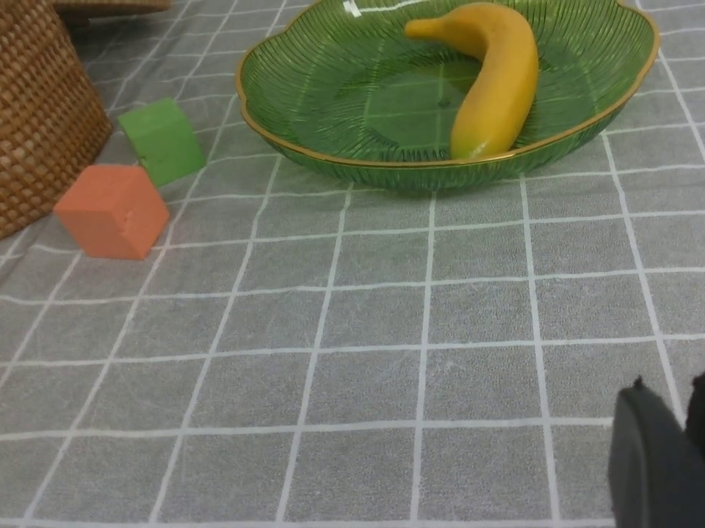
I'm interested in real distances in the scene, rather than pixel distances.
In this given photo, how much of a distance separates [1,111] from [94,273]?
0.103 meters

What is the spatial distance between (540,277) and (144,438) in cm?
18.5

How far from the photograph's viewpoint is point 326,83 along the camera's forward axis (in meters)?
0.476

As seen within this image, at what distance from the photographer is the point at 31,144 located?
40.4cm

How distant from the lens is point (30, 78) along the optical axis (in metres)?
0.405

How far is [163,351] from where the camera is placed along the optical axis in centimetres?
31.7

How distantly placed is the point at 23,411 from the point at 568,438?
9.18 inches

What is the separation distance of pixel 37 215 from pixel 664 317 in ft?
1.169

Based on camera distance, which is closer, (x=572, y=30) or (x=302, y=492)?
(x=302, y=492)

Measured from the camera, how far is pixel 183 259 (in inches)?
14.38

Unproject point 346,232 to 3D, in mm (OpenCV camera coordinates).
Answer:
(-3, -17, 356)

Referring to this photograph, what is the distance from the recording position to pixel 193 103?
0.496 m

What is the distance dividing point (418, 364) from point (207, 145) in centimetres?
24.0

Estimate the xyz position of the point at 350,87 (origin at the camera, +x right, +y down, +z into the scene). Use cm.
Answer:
(-0.1, -12.4, 47.3)

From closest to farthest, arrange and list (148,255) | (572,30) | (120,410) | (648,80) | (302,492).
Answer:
(302,492) < (120,410) < (148,255) < (648,80) < (572,30)

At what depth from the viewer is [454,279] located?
31.4 centimetres

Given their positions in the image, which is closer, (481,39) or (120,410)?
(120,410)

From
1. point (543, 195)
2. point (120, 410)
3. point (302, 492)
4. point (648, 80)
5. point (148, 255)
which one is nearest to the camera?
point (302, 492)

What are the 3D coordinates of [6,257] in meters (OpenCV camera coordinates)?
(-0.196, -0.003, 0.401)

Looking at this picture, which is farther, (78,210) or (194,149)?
(194,149)

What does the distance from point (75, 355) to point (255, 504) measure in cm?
13.1

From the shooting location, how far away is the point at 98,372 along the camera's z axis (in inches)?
12.43

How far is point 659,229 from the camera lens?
311mm
